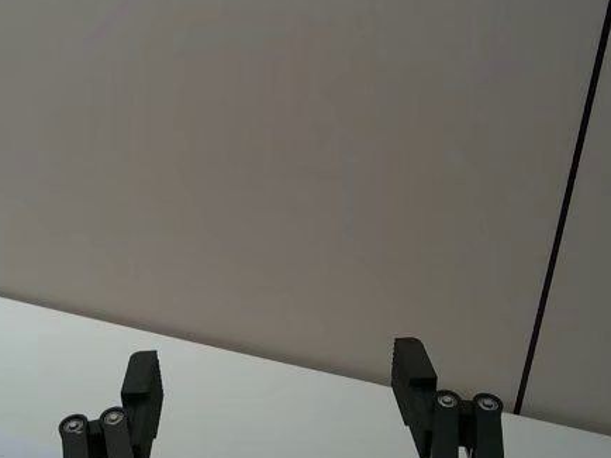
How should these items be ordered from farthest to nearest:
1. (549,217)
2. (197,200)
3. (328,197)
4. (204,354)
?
(204,354)
(197,200)
(328,197)
(549,217)

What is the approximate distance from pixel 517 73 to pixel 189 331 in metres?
0.348

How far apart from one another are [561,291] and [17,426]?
40.0 cm

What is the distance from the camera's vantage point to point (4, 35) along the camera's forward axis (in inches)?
17.45

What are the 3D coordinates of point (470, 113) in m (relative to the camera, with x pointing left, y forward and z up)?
(-0.105, 0.362, 0.074)

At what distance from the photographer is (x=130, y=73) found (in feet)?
1.388

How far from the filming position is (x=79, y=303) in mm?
539

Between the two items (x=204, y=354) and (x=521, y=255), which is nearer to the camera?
(x=521, y=255)

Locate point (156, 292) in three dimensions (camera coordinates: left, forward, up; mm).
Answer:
(138, 506, -59)

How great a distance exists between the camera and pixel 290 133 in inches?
15.91

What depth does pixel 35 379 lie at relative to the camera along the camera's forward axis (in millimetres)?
441

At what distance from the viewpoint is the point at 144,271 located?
50.1 centimetres

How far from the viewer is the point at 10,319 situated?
0.515 m

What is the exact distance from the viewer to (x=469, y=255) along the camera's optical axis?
1.315 ft

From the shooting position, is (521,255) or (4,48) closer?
(521,255)

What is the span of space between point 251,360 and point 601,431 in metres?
0.274

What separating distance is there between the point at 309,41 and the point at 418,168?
0.114 meters

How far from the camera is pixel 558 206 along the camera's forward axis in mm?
369

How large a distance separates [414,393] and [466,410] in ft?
0.046

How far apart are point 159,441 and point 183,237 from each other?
0.166m

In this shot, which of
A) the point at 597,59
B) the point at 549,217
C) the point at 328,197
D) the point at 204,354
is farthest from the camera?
the point at 204,354

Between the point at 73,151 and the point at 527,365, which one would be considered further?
the point at 73,151

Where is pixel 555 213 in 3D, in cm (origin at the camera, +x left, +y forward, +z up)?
(-16.0, 37.1, 1.0)
